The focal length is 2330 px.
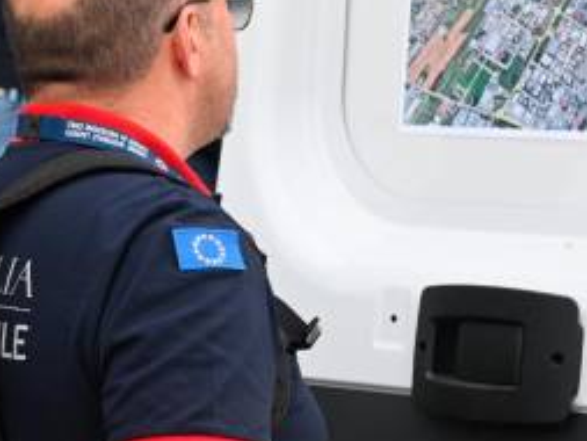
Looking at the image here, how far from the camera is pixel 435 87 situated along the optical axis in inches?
117

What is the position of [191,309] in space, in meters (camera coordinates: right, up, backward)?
(-0.09, -0.08, -2.08)

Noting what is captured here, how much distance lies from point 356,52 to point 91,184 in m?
0.95

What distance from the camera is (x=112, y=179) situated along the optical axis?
2168mm

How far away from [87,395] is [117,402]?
7 centimetres

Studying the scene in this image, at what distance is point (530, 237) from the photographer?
2.88m

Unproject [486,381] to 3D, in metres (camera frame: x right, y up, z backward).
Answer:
(0.23, -0.19, -2.83)

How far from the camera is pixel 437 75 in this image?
2.97m

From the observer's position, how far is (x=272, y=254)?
309 centimetres

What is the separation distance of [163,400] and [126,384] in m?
0.04

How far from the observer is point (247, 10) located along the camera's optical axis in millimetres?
2421

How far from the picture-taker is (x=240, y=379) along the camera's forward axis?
2.07m

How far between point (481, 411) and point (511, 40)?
1.51 feet

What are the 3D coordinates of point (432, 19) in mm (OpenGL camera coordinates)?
(176, 254, -2979)

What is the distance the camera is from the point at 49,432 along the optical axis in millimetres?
2145

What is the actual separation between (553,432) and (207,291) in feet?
2.75

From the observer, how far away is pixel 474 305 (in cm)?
284
